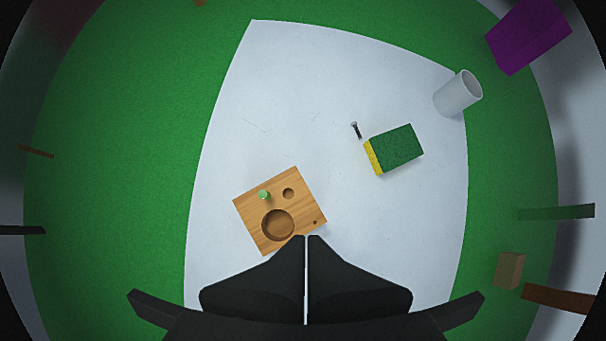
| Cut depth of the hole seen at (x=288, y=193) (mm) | 17 millimeters |
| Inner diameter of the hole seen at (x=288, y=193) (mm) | 16 millimeters |
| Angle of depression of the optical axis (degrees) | 80 deg |
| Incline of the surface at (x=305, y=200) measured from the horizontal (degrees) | 0 deg |
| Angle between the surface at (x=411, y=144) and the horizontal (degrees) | 0 deg |
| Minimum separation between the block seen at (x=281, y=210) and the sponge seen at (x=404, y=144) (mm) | 132 millimeters |
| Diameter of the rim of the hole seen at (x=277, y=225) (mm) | 47 millimeters |
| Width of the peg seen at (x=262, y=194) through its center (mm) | 11 millimeters |
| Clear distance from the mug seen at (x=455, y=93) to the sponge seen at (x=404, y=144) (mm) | 138 millimeters |
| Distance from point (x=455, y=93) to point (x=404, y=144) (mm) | 187 millimeters |
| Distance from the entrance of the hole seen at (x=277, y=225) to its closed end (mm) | 37 millimeters |
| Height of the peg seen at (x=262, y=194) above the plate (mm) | 44 millimeters |
